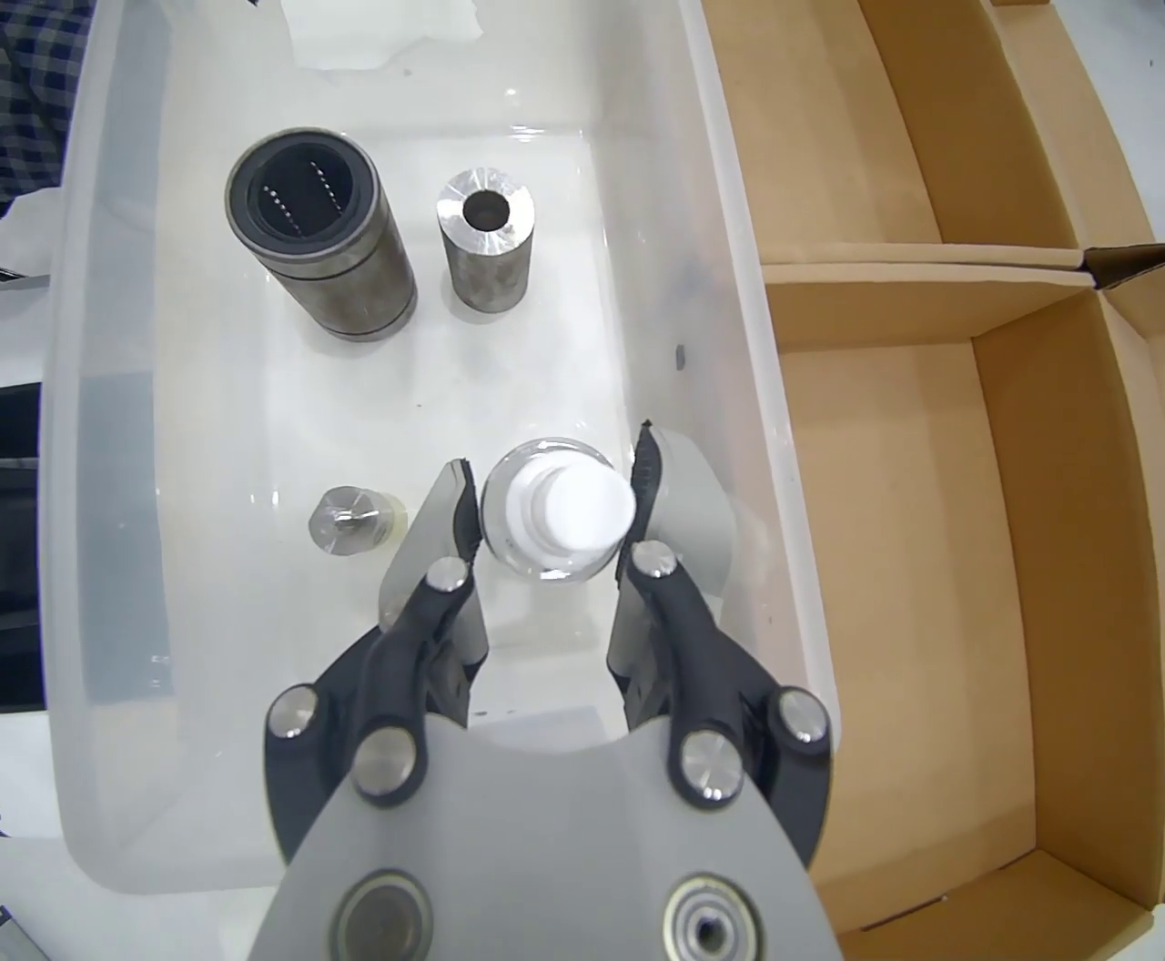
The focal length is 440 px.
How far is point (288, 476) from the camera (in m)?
0.196
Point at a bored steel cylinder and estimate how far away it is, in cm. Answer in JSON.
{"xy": [484, 246], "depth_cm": 16.6}
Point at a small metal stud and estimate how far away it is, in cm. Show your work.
Location: (350, 521)
Edge pixels: (358, 487), (358, 553)
Size in the image = 553 - 487 = 66 px
True size ≈ 2.5 cm
Distance from the camera = focal length * true size / size in the image = 440 * 2.5 / 66 = 16.7 cm
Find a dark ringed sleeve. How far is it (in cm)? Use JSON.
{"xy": [316, 246], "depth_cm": 14.0}
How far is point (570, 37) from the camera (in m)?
0.183
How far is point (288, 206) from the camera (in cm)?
16.0
